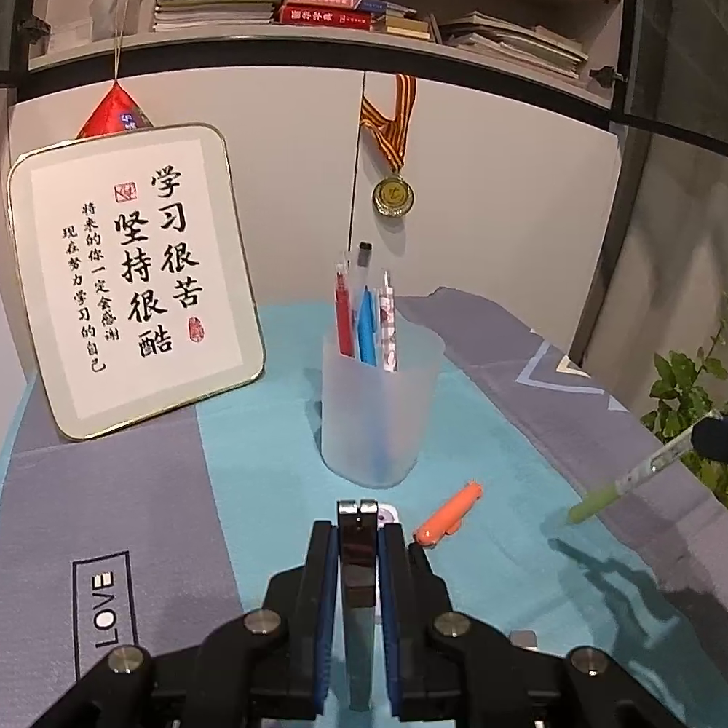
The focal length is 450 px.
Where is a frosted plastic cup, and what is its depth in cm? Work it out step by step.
Location: (374, 410)
Edge pixels: (322, 388), (429, 413)
Apparent size = sqrt((429 - 322)**2 + (413 - 388)**2) = 110 px
True size ~ 7.0 cm
Distance from the camera = focal length * true size / apparent size = 450 * 7.0 / 110 = 28.6 cm
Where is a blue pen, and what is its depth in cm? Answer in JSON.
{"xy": [366, 330], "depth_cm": 29.2}
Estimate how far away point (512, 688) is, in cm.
6.1
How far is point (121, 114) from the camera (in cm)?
38.6
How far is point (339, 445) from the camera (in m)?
0.30
